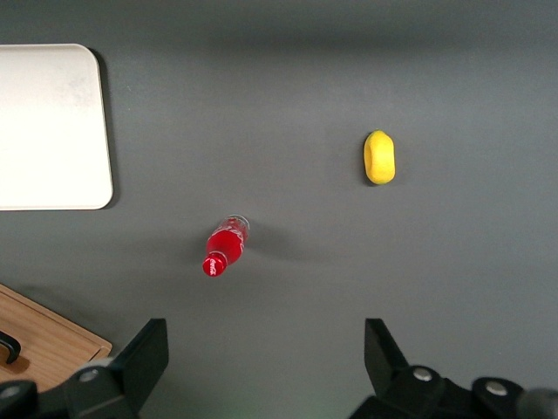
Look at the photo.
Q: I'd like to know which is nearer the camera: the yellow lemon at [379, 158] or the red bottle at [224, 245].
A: the red bottle
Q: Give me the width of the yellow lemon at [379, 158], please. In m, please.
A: approximately 0.052 m
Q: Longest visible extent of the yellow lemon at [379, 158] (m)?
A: approximately 0.089 m
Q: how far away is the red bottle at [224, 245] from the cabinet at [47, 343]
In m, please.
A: approximately 0.389 m
